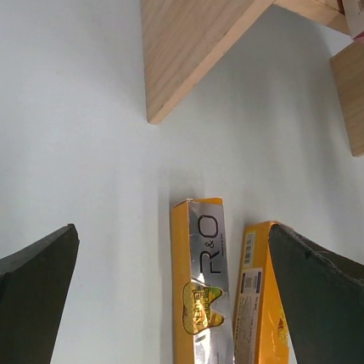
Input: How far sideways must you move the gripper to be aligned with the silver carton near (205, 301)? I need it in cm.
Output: Right by 3.2cm
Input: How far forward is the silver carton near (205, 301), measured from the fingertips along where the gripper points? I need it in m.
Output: 0.045m
